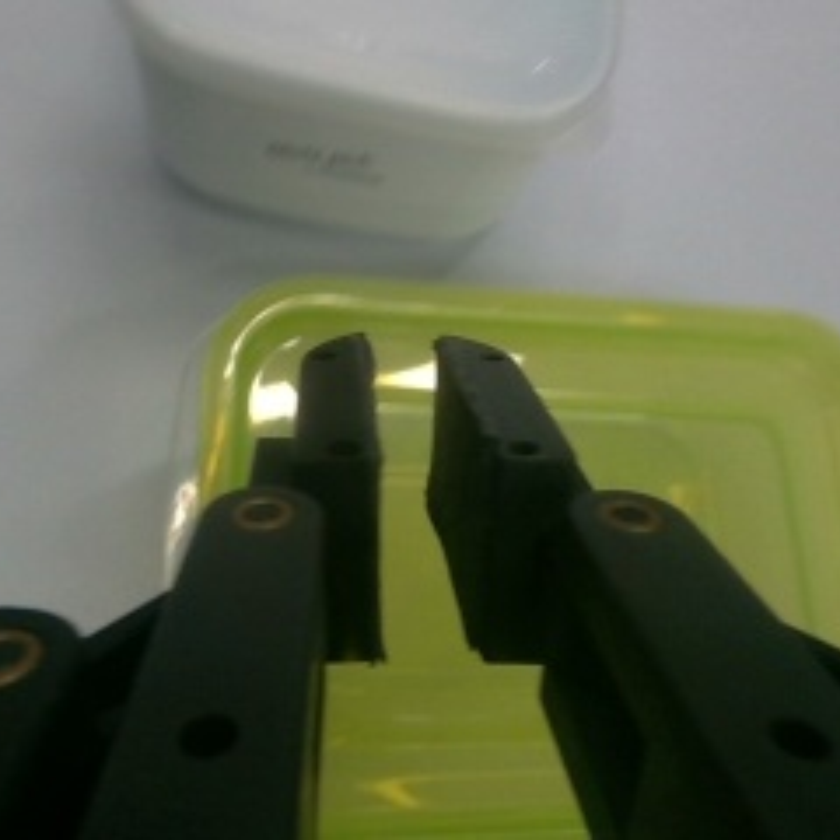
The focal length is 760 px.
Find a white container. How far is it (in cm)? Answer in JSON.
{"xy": [379, 106], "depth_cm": 15.7}
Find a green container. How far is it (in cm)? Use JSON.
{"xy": [733, 460], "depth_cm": 21.1}
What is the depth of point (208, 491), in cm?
18.6
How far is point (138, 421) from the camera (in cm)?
18.8
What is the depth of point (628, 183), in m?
0.231
